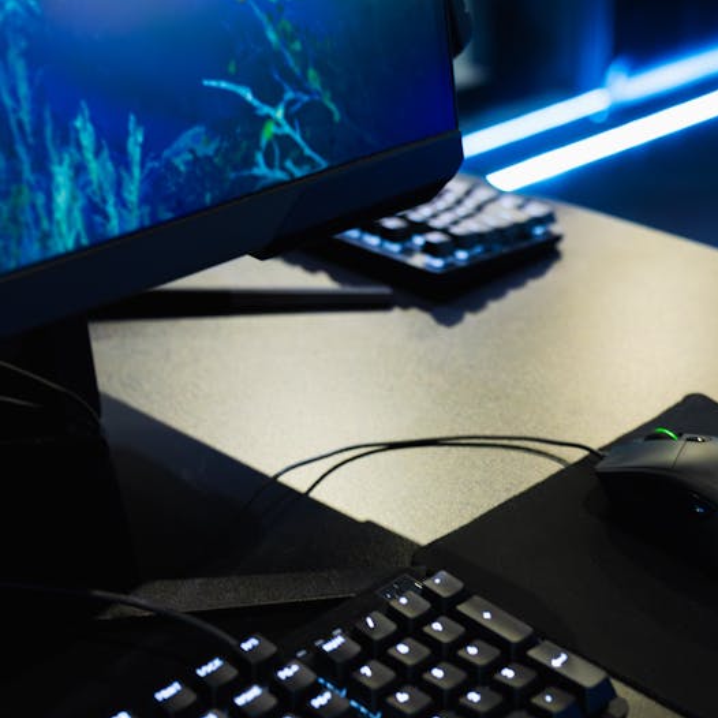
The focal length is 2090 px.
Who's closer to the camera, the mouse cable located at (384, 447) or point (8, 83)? Between point (8, 83) and the mouse cable located at (384, 447), the nearer to the camera turns out to be point (8, 83).
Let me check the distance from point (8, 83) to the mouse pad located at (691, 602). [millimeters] As the crow flies, point (8, 83) to the mouse pad located at (691, 602) is 321 mm.
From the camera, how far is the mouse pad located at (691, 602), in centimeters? The distance from the camera to the mouse pad located at (691, 602) is 81.9 cm.
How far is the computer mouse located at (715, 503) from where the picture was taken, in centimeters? The range from the camera to the computer mouse located at (715, 503) is 82.8 cm.
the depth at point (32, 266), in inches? From the viewpoint of this photo, point (32, 266) is 29.1 in away.
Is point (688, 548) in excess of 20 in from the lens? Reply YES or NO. YES.
